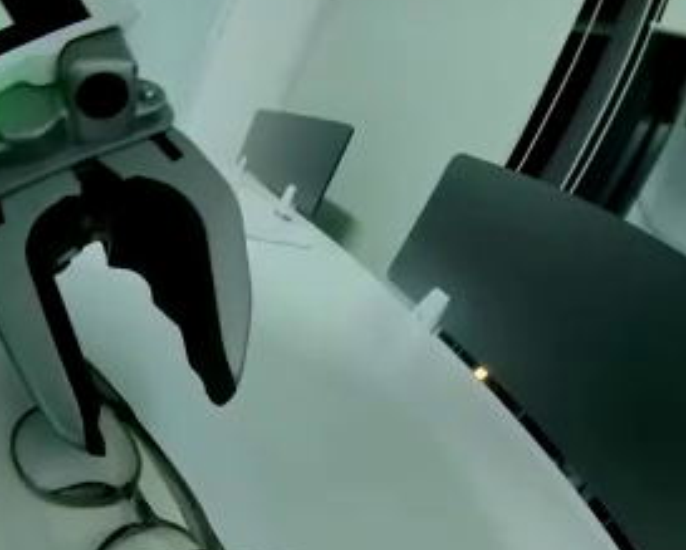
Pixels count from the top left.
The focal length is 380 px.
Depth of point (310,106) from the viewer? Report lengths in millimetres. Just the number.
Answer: 1644
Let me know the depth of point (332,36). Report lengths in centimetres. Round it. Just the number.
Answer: 166
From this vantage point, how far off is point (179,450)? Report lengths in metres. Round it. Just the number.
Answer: 0.16
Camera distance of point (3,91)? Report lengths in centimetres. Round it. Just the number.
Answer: 10
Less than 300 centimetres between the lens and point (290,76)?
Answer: Yes
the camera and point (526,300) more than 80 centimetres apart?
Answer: No
